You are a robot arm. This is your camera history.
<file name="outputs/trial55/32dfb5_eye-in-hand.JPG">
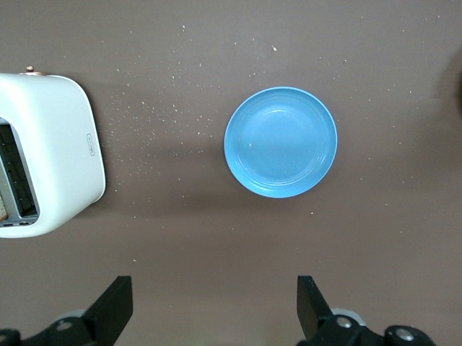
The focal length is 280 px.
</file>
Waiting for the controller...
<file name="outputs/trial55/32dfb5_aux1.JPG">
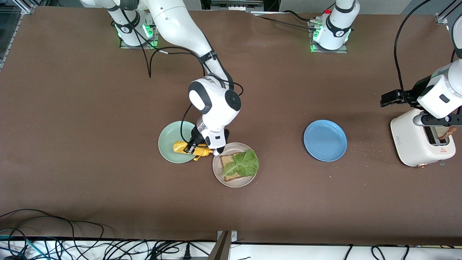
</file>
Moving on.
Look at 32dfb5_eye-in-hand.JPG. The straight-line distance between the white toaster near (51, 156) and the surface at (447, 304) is 82.0 centimetres.
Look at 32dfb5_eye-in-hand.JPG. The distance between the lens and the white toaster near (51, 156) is 37.5 centimetres.
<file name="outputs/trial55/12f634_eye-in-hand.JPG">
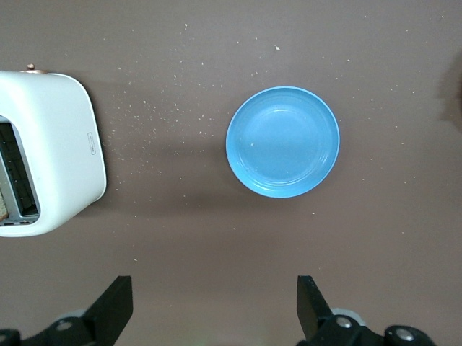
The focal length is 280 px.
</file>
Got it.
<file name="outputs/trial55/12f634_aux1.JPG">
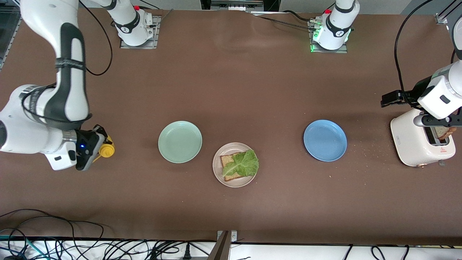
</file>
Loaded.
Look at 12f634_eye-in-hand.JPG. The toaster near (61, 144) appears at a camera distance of 39.0 centimetres.
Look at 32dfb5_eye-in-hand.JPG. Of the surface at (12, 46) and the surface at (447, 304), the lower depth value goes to the surface at (12, 46).
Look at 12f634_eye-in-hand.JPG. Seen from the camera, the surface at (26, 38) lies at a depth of 46.2 centimetres.
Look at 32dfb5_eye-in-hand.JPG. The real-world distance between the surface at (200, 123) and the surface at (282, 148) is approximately 15.6 centimetres.
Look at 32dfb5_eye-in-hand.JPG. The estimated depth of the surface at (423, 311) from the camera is 62.1 centimetres.
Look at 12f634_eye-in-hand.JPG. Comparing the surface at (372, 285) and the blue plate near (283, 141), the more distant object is the surface at (372, 285).
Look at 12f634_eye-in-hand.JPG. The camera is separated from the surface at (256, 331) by 64.3 centimetres.
